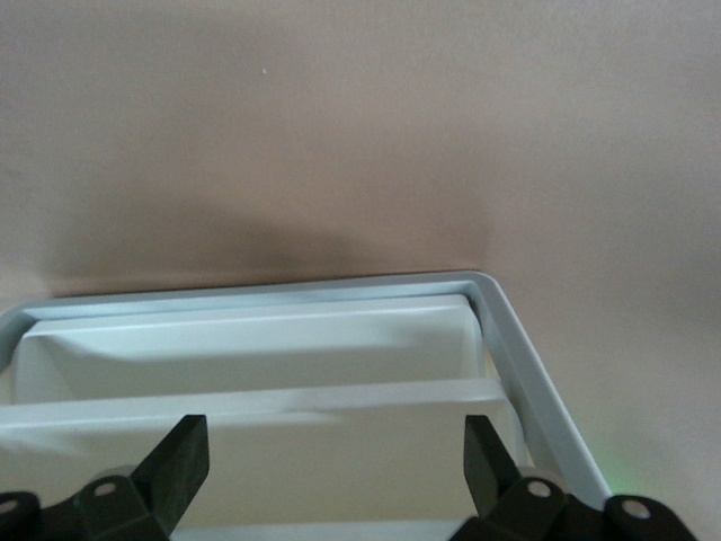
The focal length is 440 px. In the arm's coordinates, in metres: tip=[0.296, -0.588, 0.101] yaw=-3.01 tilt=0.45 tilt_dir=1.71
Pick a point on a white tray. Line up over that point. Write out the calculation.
White tray: pixel (496, 327)
Spot straight below the gripper: (338, 400)
Error right in the image ≈ 0.073 m
Error up in the image ≈ 0.011 m
Image right, in the arm's axes = (cos(yaw), sin(yaw)) = (cos(-3.01), sin(-3.01)) = (-0.991, -0.131)
Image up, in the arm's axes = (-sin(yaw), cos(yaw)) = (0.131, -0.991)
Move = error right × image right + error up × image up = 0.073 × (-0.991, -0.131) + 0.011 × (0.131, -0.991) = (-0.071, -0.020) m
New position = tip + move = (0.296, -0.588) + (-0.071, -0.020) = (0.225, -0.608) m
Distance to move = √((-0.071)² + (-0.020)²) = 0.074 m
Lined up to begin with (within 0.02 m)? 0.074 ≥ 0.02, so no
